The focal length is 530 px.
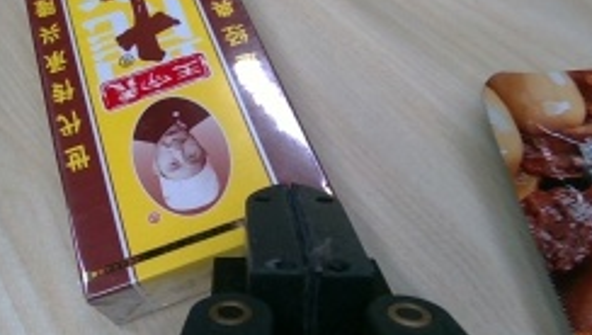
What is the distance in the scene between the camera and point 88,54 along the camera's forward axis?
137mm

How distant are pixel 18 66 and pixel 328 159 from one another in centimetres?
10.7

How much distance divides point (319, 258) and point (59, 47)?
0.103 metres

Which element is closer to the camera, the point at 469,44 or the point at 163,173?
the point at 163,173

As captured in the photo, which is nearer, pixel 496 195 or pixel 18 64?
pixel 496 195

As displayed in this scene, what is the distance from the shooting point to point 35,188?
145mm

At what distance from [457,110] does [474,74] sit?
15mm

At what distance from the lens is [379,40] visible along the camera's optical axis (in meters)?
0.171

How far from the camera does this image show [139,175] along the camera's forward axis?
0.393ft

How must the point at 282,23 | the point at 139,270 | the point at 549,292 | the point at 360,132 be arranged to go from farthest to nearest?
the point at 282,23, the point at 360,132, the point at 549,292, the point at 139,270

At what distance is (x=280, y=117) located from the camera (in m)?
0.128

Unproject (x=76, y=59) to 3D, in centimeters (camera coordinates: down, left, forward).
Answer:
(-2.9, 5.9, 13.7)

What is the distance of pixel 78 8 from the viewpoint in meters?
0.146

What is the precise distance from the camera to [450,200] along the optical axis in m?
0.144

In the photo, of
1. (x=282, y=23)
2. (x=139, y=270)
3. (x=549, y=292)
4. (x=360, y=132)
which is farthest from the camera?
(x=282, y=23)

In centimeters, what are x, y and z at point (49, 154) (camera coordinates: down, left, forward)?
(-0.4, 7.4, 15.1)

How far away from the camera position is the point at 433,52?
16.9cm

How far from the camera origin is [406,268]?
0.135m

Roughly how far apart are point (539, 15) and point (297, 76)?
79 millimetres

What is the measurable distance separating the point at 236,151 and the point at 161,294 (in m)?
0.038

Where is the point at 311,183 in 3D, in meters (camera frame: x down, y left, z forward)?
(0.003, -0.003, 0.098)

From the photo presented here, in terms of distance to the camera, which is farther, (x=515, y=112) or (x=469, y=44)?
(x=469, y=44)

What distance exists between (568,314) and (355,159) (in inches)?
2.46
